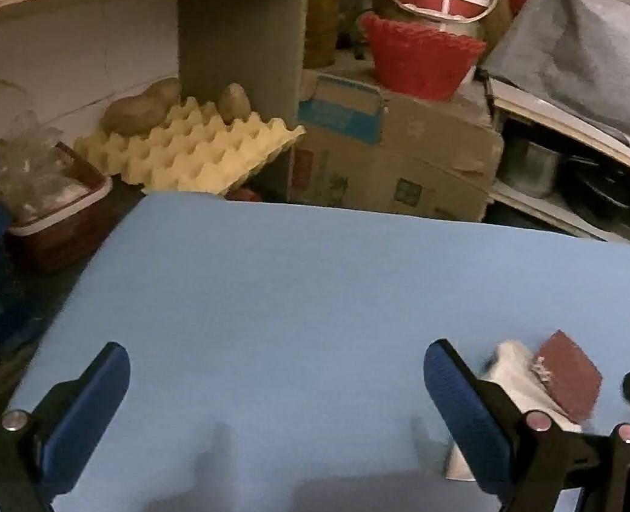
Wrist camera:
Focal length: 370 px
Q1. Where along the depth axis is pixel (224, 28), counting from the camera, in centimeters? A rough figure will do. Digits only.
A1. 56

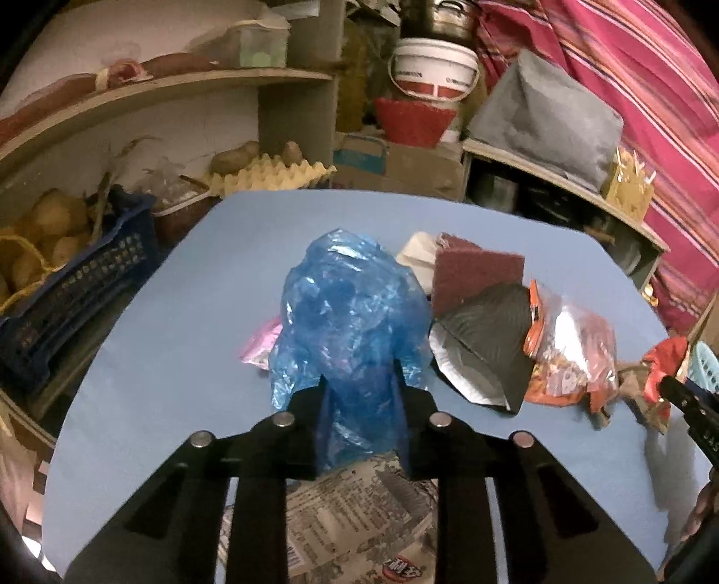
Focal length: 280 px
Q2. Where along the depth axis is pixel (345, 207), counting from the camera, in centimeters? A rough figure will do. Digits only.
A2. 37

